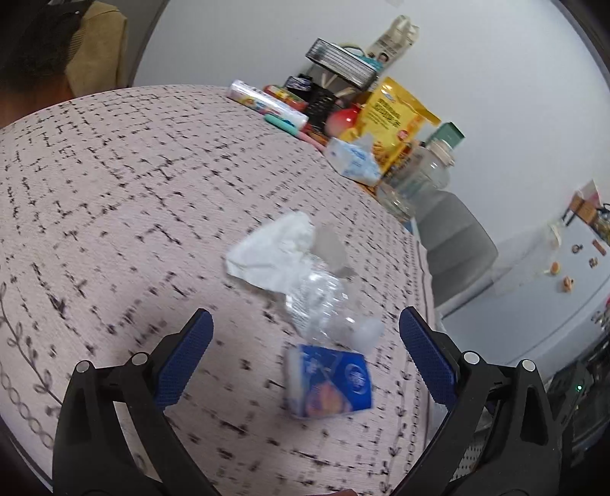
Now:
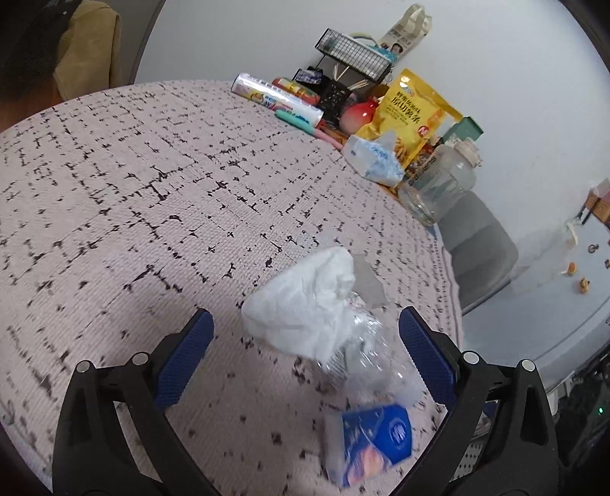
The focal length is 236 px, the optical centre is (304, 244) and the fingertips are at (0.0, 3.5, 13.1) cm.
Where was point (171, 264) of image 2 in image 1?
[174, 225]
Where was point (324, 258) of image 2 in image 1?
[289, 219]
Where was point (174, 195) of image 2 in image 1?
[178, 177]
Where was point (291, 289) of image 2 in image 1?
[263, 241]
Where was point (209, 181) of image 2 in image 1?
[205, 169]
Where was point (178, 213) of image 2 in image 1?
[181, 190]
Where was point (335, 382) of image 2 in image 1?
[297, 322]
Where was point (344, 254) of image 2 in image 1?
[305, 217]
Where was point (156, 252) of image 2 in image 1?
[163, 216]
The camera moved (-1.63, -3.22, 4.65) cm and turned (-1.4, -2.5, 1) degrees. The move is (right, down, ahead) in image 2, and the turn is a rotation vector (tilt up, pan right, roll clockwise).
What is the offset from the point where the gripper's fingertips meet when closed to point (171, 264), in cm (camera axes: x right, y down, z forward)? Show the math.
Same point in image 1: (174, 225)
Lens distortion: too large to triangulate
Depth by eye ~ 13.8 cm
Right of the camera ~ -8.8 cm
Down from the camera ~ 1.3 cm
From the fingertips = (right, down, depth) - fingertips = (-8.8, 1.3, 13.8) - (0.0, 3.5, 13.1) = (-8.8, -2.2, 0.7) cm
Would the fingertips close on that exact spot? no
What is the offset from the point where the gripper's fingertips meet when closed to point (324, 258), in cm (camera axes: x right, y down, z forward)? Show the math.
Same point in image 1: (289, 219)
Lens distortion: small
With the camera's turn undone = (289, 219) rotated by (1.4, 2.5, -1) degrees = (299, 213)
Shift in y = 213 - 258 = -45 px
Pixels from centre = 213 - 244 = -31 px
Depth = (focal length * move down - pixels from centre * move ahead) / shift = (236 * (-3.22) - (-31) * 4.65) / (-45) = (-759.92 - (-144.15)) / (-45) = -615.77 / (-45) = 13.7 cm
Right of the camera = (x - centre x) * depth / focal length = (324 - 304) * 13.7 / 236 = 1.2 cm
Down from the camera = (y - centre y) * depth / focal length = (258 - 244) * 13.7 / 236 = 0.8 cm
From the fingertips = (right, down, depth) - fingertips = (1.2, 0.8, 13.7) - (0.0, 3.5, 13.1) = (1.2, -2.7, 0.6) cm
Would the fingertips close on that exact spot? no
